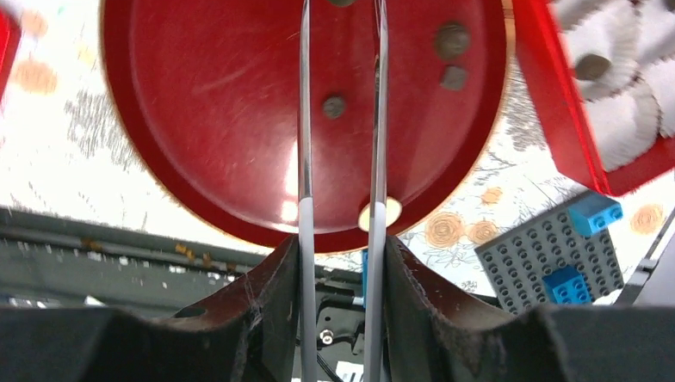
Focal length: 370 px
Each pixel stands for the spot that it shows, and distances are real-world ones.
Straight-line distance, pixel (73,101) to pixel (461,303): 337 mm.
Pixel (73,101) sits 299 mm from the camera.
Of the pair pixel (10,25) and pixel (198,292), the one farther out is pixel (198,292).
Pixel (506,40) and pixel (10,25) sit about 362 mm from each other.
